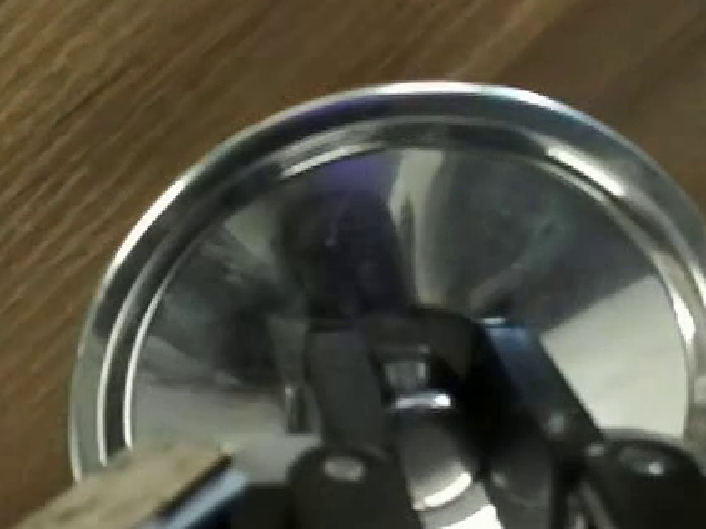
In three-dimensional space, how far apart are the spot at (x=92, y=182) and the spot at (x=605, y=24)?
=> 9.8cm.
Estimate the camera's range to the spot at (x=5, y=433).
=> 24.0cm.
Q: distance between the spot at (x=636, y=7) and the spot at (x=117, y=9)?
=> 9.4cm.
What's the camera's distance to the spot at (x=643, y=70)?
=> 23.4cm.
